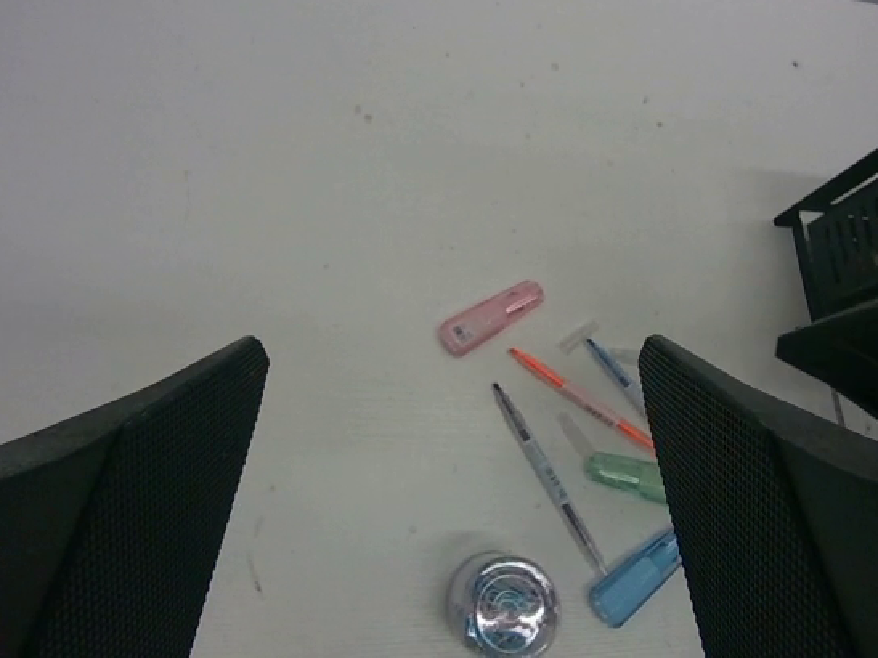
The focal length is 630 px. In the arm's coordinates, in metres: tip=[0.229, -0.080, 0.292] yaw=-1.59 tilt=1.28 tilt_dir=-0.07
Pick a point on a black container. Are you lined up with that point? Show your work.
Black container: pixel (872, 236)
Where the gripper would land if lowered straight down: (376, 499)
Gap right in the picture ≈ 0.342 m
Gap up in the picture ≈ 0.180 m
Picture right, in the arm's axes = (cos(yaw), sin(yaw)) = (cos(-1.59), sin(-1.59)) = (-0.019, -1.000)
Picture up, in the arm's axes = (-sin(yaw), cos(yaw)) = (1.000, -0.019)
Move = gap right × picture right + gap up × picture up = 0.342 × (-0.019, -1.000) + 0.180 × (1.000, -0.019) = (0.174, -0.345) m
Goal = tip + move = (0.229, -0.080) + (0.174, -0.345) = (0.403, -0.425) m
Length of the move = √(0.174² + (-0.345)²) = 0.386 m
Lined up (within 0.02 m)? 0.386 ≥ 0.02, so no
